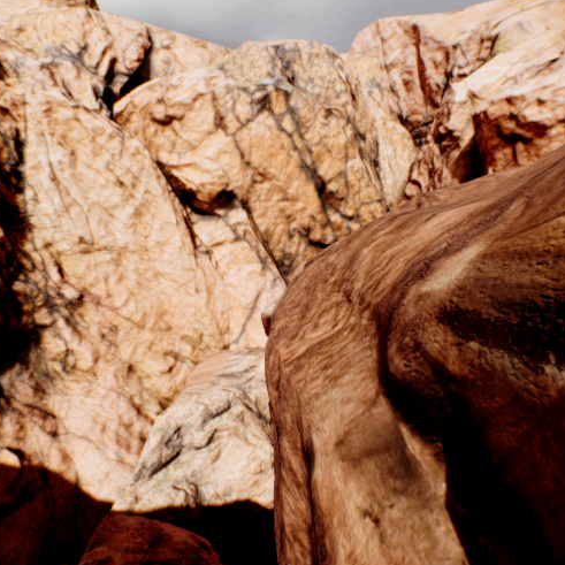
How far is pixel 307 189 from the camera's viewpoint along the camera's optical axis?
28854 millimetres

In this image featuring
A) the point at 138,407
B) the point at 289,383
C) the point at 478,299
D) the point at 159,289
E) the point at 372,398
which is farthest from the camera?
the point at 159,289

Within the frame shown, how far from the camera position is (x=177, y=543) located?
38.1ft

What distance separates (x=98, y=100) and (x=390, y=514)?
27.9m

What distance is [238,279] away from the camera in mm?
24839

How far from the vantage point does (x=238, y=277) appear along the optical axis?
2487 cm

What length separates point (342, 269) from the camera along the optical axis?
7.17 meters

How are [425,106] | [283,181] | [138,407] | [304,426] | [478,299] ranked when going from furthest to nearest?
1. [425,106]
2. [283,181]
3. [138,407]
4. [304,426]
5. [478,299]

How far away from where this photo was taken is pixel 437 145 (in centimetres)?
3040

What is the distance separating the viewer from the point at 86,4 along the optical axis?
46.6m

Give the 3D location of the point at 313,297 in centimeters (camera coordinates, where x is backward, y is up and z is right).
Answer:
(-759, -29, 63)

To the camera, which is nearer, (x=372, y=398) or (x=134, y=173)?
(x=372, y=398)

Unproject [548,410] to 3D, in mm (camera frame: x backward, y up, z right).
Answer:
(-2404, -809, 1690)

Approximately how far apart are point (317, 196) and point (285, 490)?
25.2 metres

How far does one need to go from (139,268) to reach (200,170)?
27.1ft

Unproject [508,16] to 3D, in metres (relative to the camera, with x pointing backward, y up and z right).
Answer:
(-30.84, 22.69, 19.18)

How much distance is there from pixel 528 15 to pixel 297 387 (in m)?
38.8

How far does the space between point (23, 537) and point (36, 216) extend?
13524 mm

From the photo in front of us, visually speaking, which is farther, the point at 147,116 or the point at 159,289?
the point at 147,116

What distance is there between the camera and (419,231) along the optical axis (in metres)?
6.14

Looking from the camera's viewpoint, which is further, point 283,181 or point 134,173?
point 283,181

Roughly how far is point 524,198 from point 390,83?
4422 cm

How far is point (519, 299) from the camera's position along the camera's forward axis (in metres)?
3.07
